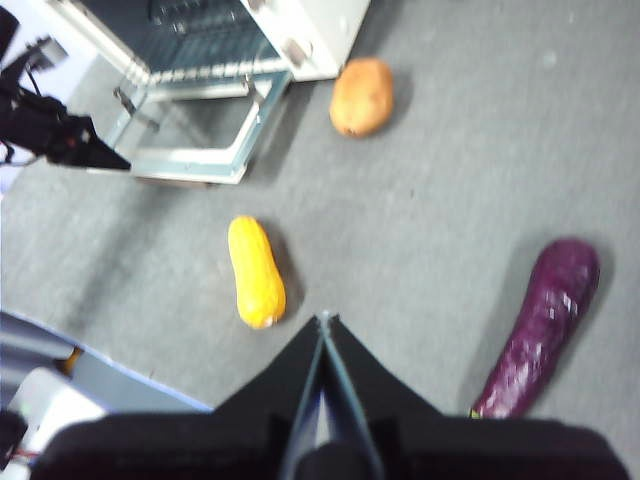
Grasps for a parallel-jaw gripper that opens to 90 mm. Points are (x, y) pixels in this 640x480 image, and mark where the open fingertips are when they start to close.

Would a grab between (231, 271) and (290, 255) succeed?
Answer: Yes

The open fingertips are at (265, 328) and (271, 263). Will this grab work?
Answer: No

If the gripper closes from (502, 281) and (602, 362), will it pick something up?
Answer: Yes

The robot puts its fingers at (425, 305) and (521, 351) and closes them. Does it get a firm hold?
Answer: No

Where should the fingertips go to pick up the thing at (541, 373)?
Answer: [[504, 319], [587, 354]]

